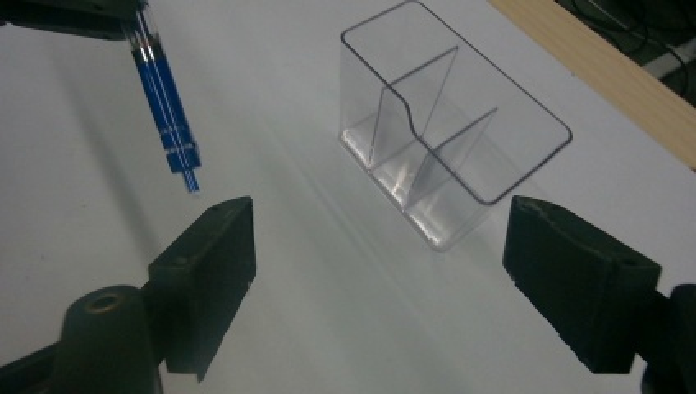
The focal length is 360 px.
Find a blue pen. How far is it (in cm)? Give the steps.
Position in the image: (179, 145)
Endpoints: (150, 104), (178, 94)
Size in the image = √((178 − 150)² + (104 − 94)²) = 30 px
Actual size ≈ 1.1 cm
Distance from the camera = focal length × actual size ÷ size in the image = 360 × 1.1 ÷ 30 = 13.2 cm
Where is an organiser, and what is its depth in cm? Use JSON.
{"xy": [425, 153], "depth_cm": 19.6}
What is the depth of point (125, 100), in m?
0.301
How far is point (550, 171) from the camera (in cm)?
29.0
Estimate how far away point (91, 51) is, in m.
0.321
